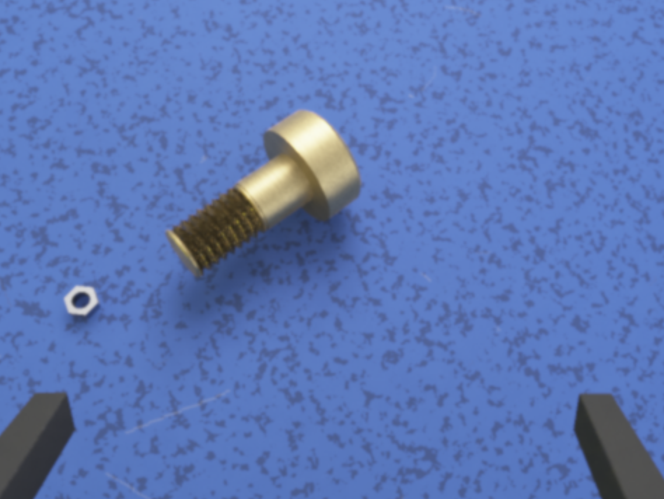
the bolt side-to-side offset from the fingertips (millimeters; count right as positive): -23
gripper-closest of the point at 652,351 and the point at 413,217: point at 413,217
the nut lateral offset from the fingertips (millimeters; use signs: + is right): -90
gripper advance to level with the nut (millimeters): 92
